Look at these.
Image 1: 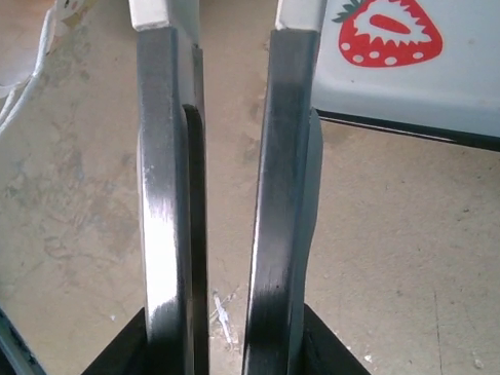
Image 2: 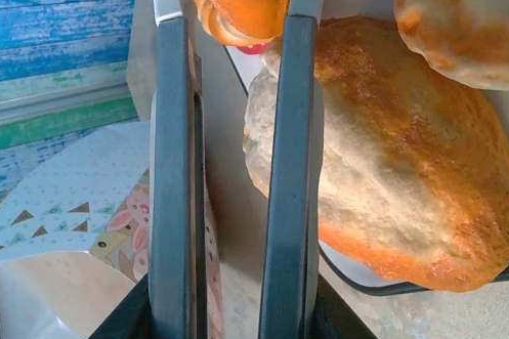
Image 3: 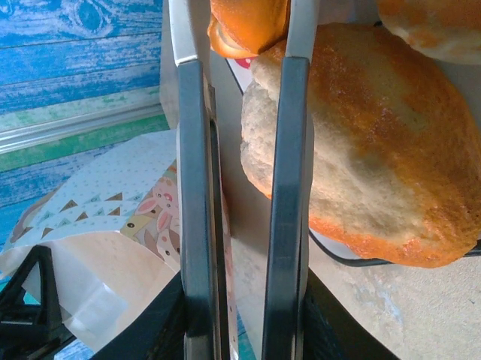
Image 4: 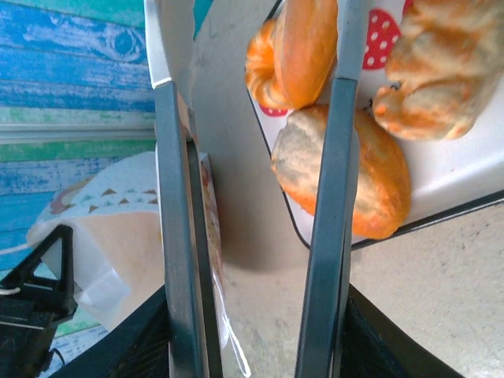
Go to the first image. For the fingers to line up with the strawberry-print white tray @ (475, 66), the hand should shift 12.5 centimeters to the right.
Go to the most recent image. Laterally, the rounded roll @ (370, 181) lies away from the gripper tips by 7.9 centimeters to the right.
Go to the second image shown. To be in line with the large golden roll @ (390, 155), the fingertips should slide 5.2 centimeters to the right.
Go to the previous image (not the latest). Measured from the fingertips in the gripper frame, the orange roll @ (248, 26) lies 0.1 centimeters to the right, 7.3 centimeters up and 7.6 centimeters forward.
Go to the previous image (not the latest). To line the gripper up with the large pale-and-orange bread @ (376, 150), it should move 4.5 centimeters to the right and 3.5 centimeters up.
